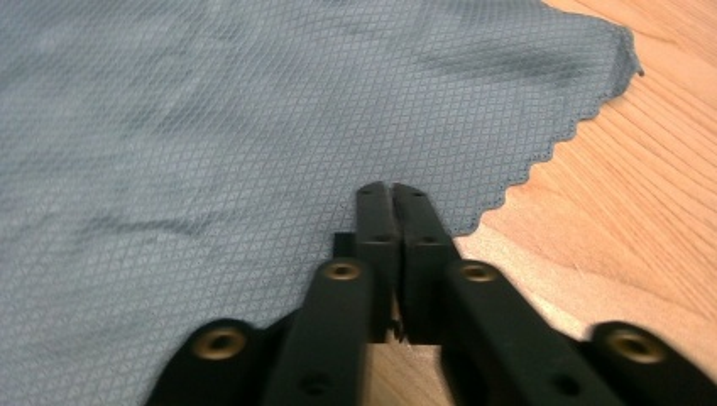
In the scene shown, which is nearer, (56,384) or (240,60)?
(56,384)

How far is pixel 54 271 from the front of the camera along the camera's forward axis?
103 mm

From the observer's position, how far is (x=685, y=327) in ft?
0.361

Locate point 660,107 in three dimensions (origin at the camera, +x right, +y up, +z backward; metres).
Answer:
(0.117, 0.037, -0.140)

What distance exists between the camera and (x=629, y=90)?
0.142 meters

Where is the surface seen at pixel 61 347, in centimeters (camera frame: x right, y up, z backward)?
(-7.8, -3.8, -9.6)

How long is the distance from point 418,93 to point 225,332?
10.4 centimetres

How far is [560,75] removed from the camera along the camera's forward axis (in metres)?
0.140

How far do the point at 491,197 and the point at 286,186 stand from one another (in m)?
0.066

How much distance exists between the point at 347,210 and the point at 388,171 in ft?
0.059

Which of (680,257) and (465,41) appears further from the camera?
(465,41)

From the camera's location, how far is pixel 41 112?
0.391 ft

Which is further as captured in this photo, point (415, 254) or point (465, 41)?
point (465, 41)

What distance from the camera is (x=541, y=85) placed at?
5.48 inches

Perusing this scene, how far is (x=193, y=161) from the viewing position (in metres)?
0.117

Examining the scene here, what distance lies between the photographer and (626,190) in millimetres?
125
